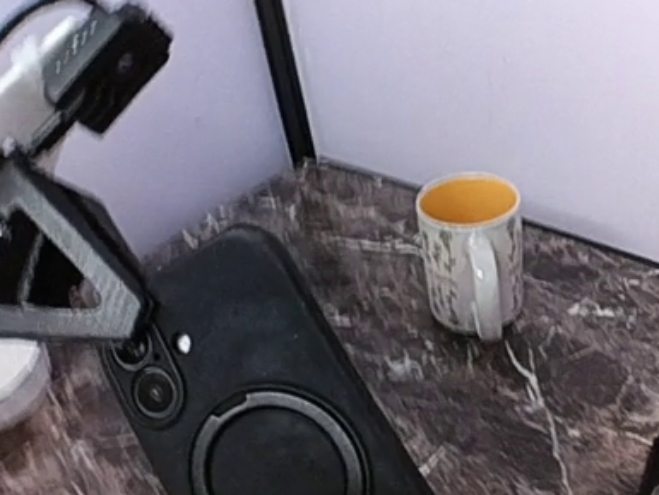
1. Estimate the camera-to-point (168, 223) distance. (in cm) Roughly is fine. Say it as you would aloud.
eighty-one centimetres
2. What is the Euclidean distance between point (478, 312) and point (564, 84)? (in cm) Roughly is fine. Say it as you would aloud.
twenty-five centimetres
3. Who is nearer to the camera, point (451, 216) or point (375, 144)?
point (451, 216)
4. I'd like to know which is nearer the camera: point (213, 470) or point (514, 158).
point (213, 470)
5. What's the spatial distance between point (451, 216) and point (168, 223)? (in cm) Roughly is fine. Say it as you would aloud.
forty-five centimetres
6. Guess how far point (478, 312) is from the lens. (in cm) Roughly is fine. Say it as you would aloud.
forty-eight centimetres
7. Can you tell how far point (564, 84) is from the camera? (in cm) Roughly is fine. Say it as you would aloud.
fifty-four centimetres
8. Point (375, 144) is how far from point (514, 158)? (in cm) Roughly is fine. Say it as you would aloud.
twenty-three centimetres
